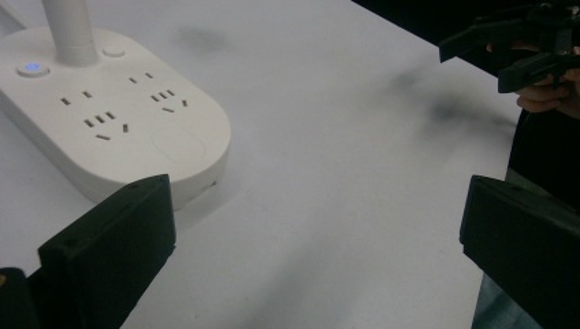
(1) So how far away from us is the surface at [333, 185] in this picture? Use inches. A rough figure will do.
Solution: approx. 9 inches
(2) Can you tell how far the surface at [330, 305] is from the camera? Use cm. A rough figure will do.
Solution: approx. 17 centimetres
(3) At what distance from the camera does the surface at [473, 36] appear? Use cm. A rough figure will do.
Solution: approx. 33 centimetres
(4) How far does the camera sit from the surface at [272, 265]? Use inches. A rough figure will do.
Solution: approx. 7 inches
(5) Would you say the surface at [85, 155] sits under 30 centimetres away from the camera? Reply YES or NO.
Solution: YES
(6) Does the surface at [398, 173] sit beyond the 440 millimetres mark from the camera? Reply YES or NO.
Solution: NO
